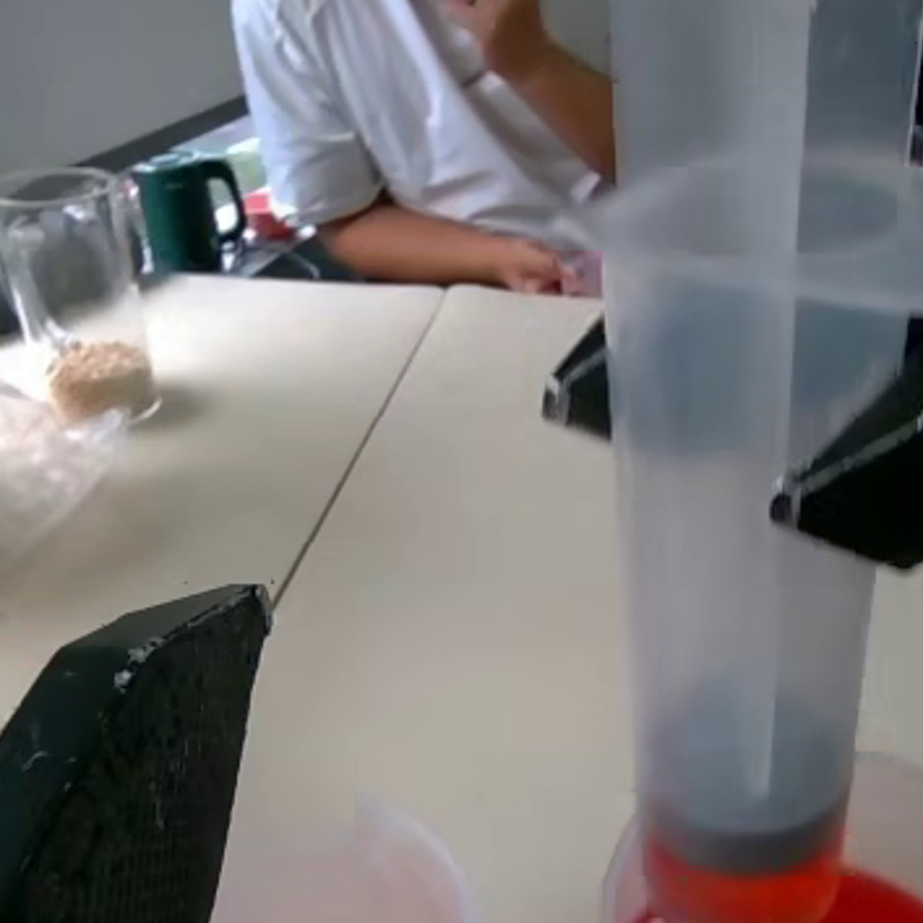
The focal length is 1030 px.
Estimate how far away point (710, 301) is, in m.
0.111
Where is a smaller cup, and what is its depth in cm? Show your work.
Location: (66, 228)
Endpoints: (14, 302), (136, 290)
Size in the image = √((136 − 14)² + (302 − 290)²) = 123 px
Real size ≈ 6.3 cm
Distance = focal length × real size / size in the image = 1030 × 6.3 / 123 = 52.8 cm
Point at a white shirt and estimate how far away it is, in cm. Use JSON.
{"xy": [374, 97], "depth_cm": 95.9}
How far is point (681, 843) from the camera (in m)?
0.167
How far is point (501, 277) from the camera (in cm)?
101.8
